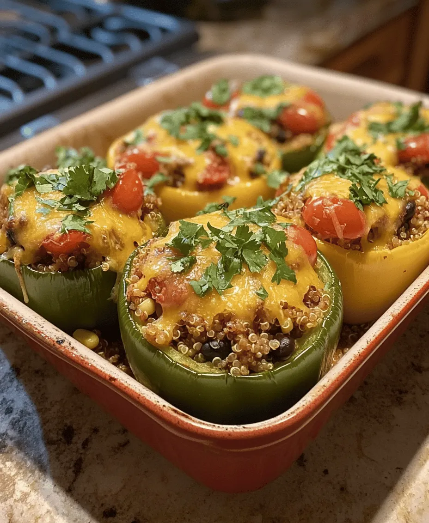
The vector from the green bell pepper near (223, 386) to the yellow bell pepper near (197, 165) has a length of 15 cm.
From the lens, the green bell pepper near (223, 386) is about 29 cm away.
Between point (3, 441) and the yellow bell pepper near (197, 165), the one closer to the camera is point (3, 441).
